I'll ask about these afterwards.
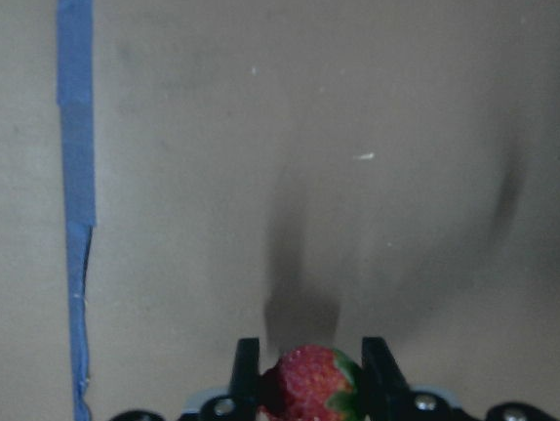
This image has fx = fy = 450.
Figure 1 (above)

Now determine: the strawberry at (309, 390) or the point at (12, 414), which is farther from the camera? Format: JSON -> {"value": "point at (12, 414)"}
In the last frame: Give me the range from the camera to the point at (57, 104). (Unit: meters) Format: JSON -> {"value_m": 0.135}
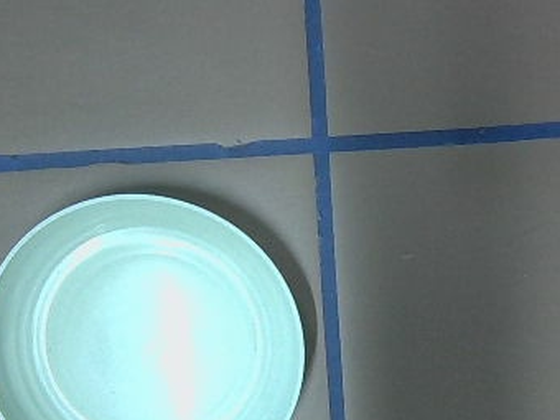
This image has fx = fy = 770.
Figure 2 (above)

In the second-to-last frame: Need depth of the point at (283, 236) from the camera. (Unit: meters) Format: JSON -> {"value_m": 0.151}
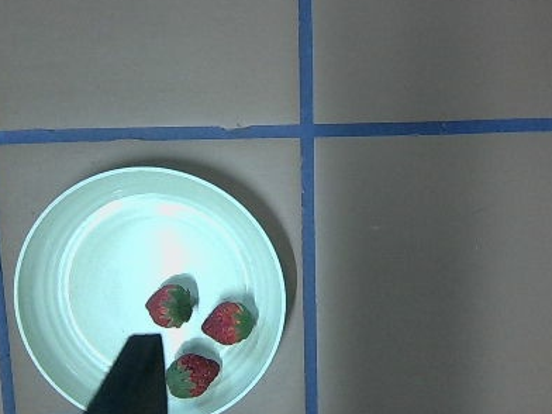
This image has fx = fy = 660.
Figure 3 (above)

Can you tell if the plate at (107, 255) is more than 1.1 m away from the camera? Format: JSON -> {"value": false}
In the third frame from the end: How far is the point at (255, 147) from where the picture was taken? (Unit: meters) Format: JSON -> {"value_m": 0.140}
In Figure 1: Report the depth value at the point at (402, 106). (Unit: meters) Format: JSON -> {"value_m": 0.137}
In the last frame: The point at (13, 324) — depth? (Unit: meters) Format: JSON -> {"value_m": 0.519}
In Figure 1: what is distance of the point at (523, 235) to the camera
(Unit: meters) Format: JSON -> {"value_m": 0.152}
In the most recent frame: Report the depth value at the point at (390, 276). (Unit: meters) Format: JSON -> {"value_m": 0.492}
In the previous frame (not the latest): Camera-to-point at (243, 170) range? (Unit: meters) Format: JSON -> {"value_m": 0.483}
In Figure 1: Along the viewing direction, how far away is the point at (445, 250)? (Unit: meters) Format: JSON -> {"value_m": 0.154}
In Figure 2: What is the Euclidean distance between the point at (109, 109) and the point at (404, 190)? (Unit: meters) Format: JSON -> {"value_m": 0.185}
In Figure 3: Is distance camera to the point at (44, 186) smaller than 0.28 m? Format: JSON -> {"value": false}
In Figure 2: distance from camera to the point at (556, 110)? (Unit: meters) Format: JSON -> {"value_m": 0.462}
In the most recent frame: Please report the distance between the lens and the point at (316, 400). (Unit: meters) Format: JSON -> {"value_m": 0.515}
